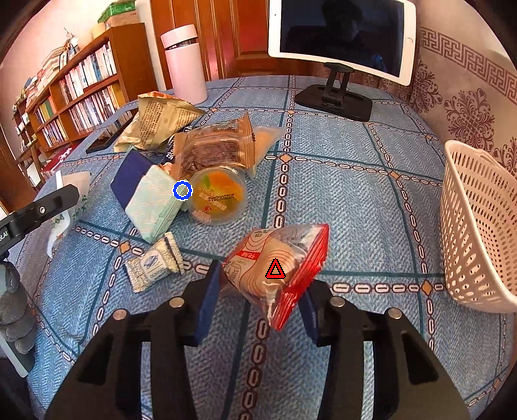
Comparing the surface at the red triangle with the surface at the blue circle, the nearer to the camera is the surface at the red triangle.
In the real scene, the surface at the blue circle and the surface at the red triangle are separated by 3.6 in, point to point.
